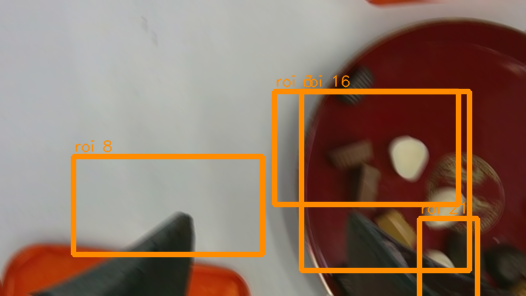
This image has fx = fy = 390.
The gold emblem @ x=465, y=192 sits 0.254 m from the gripper's fingertips.
